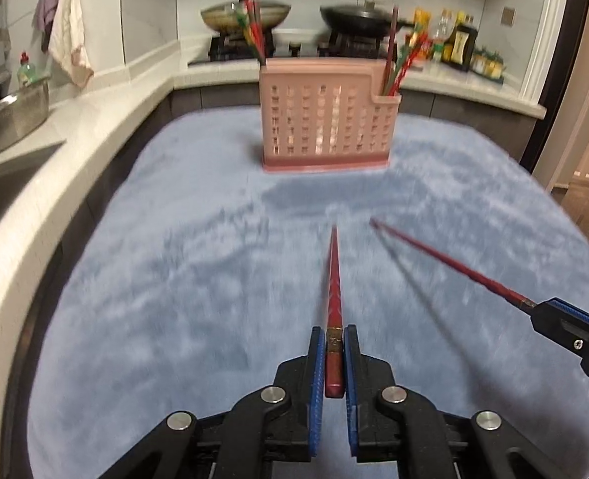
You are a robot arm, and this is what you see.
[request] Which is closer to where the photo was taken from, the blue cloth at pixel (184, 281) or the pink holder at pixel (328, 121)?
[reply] the blue cloth
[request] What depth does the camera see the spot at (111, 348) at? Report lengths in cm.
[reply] 21.7 centimeters
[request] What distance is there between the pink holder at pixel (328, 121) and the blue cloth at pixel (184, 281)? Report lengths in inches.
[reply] 10.2 inches
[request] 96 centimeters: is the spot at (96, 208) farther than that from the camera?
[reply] no
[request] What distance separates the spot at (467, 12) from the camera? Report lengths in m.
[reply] 1.042 meters
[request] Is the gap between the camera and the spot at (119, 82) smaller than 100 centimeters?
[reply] yes
